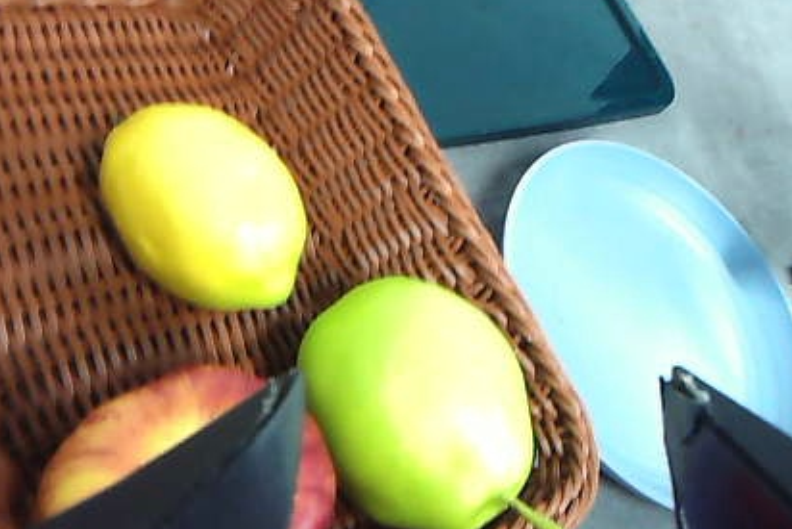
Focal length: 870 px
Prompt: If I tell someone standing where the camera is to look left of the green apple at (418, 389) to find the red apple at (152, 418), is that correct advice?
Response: Yes

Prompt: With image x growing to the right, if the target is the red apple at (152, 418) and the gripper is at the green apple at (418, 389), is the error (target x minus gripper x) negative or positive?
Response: Negative

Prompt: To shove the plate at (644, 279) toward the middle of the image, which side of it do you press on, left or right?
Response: Right

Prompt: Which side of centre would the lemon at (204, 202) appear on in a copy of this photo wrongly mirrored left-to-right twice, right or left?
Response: Left

